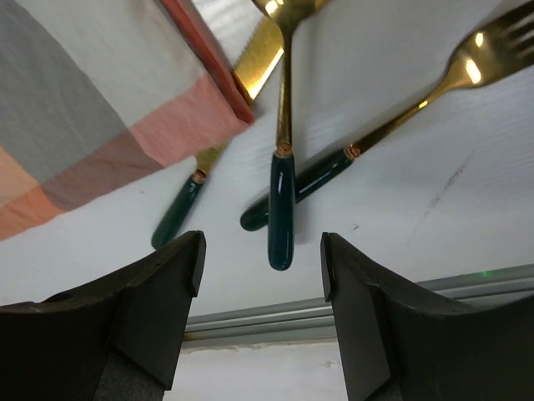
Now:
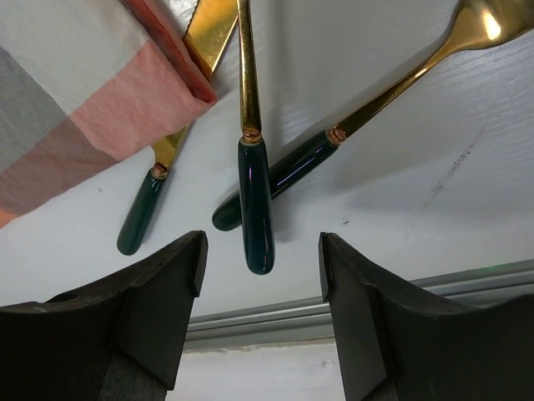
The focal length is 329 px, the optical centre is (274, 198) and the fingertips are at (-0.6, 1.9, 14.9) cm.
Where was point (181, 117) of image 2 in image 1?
[224, 133]
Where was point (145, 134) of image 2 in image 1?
[191, 146]
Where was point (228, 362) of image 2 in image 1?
[237, 361]
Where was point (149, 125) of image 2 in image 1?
[196, 139]
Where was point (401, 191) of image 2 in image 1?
[405, 201]
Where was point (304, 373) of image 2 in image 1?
[310, 372]
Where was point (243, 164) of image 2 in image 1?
[275, 173]
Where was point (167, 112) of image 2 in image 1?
[213, 129]
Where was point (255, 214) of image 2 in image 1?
[280, 217]
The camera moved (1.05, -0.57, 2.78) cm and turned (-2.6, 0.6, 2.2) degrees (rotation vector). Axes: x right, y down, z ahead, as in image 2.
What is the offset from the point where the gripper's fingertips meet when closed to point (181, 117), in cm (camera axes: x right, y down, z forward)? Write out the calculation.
Match in image 1: (224, 133)
Lens distortion: small
With the camera's turn undone = (224, 133) rotated by (2.6, -0.6, -2.2) degrees = (217, 119)
Shift in x = 217 - 181 = 36 px
Pixels from centre = 217 - 274 = -57 px
Depth = (focal length * move right - pixels from centre * move ahead) / shift = (329 * 1.05 - (-57) * 2.78) / 36 = (345.45 - (-158.46)) / 36 = 503.91 / 36 = 14.0 cm
Right of the camera = (x - centre x) * depth / focal length = (181 - 274) * 14.0 / 329 = -4.0 cm
Down from the camera = (y - centre y) * depth / focal length = (117 - 198) * 14.0 / 329 = -3.4 cm
Offset = (right, down, depth) - fingertips = (-4.0, -3.4, 14.0) - (-0.6, 1.9, 14.9) = (-3.4, -5.3, -0.9) cm
Is that point where the fingertips would close? no
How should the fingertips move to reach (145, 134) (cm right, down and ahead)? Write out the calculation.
Match in image 1: (191, 146)
Lens distortion: small
With the camera's turn undone = (191, 146) rotated by (2.6, -0.6, -2.2) degrees = (184, 134)
Shift in x = 184 - 145 = 39 px
Pixels from centre = 184 - 274 = -90 px
Depth = (focal length * move right - pixels from centre * move ahead) / shift = (329 * 1.05 - (-90) * 2.78) / 39 = (345.45 - (-250.2)) / 39 = 595.65 / 39 = 15.3 cm
Right of the camera = (x - centre x) * depth / focal length = (145 - 274) * 15.3 / 329 = -6.0 cm
Down from the camera = (y - centre y) * depth / focal length = (134 - 198) * 15.3 / 329 = -3.0 cm
Offset = (right, down, depth) - fingertips = (-6.0, -3.0, 15.3) - (-0.6, 1.9, 14.9) = (-5.4, -4.9, 0.4) cm
Is that point where the fingertips would close? no
